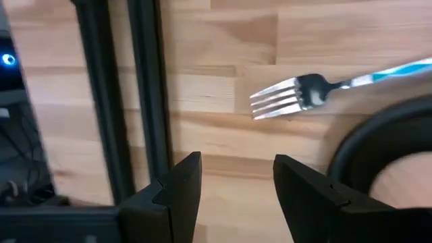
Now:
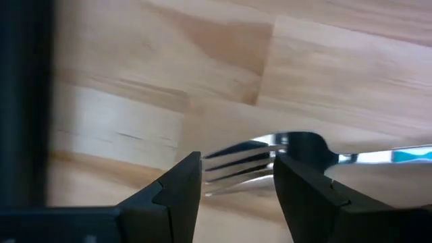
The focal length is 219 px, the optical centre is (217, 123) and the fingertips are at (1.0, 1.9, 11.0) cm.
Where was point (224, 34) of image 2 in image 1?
[249, 27]
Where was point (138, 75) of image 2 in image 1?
[206, 61]
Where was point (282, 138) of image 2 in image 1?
[294, 81]
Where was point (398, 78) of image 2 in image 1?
[371, 25]
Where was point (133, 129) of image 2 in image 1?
[209, 92]
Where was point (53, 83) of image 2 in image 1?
[165, 75]
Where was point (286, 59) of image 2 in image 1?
[289, 32]
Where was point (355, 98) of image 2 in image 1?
[341, 45]
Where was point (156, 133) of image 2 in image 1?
[222, 92]
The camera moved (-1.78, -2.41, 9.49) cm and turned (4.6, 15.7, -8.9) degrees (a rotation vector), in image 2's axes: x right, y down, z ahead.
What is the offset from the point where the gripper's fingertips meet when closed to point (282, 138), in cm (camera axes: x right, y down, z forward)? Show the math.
Match in image 1: (294, 81)
Lens distortion: small
Without the rotation = (294, 81) rotated by (-4.6, -15.7, 8.9) degrees = (235, 108)
Disparity in x = 235 − 282 = -47 px
Pixels from centre = 235 − 217 = 18 px
Depth = (focal length × move right − pixels from centre × move ahead) / disparity = (219 × (-1.78) − 18 × 9.49) / (-47) = (-389.82 − 170.82) / (-47) = -560.64 / (-47) = 11.9 cm
Right of the camera = (x − centre x) × depth / focal length = (282 − 217) × 11.9 / 219 = 3.5 cm
Down from the camera = (y − centre y) × depth / focal length = (138 − 123) × 11.9 / 219 = 0.8 cm
From the fingertips = (right, down, depth) − fingertips = (3.5, 0.8, 11.9) − (1.0, 1.9, 11.0) = (2.5, -1.1, 0.9) cm
Would closing now pinch that exact spot? maybe
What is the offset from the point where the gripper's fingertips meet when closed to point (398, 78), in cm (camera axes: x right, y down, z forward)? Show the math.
Match in image 1: (371, 25)
Lens distortion: small
Without the rotation = (371, 25) rotated by (-4.6, -15.7, 8.9) degrees = (301, 74)
Disparity in x = 301 − 398 = -97 px
Pixels from centre = 301 − 217 = 84 px
Depth = (focal length × move right − pixels from centre × move ahead) / disparity = (219 × (-1.78) − 84 × 9.49) / (-97) = (-389.82 − 797.16) / (-97) = -1186.98 / (-97) = 12.2 cm
Right of the camera ≈ 10.2 cm
Down from the camera ≈ -2.6 cm
From the fingertips = (right, down, depth) − fingertips = (10.2, -2.6, 12.2) − (1.0, 1.9, 11.0) = (9.2, -4.5, 1.2) cm
Would closing now pinch that exact spot? no
